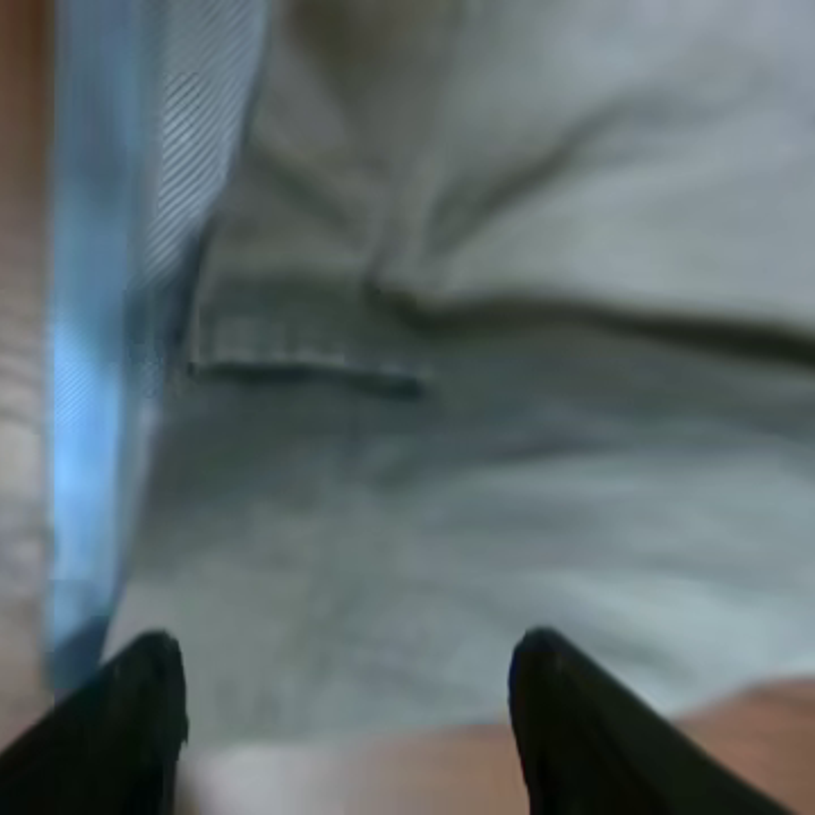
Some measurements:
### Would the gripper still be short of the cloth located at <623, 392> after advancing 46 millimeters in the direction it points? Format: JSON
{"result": true}

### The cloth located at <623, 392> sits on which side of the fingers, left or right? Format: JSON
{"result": "right"}

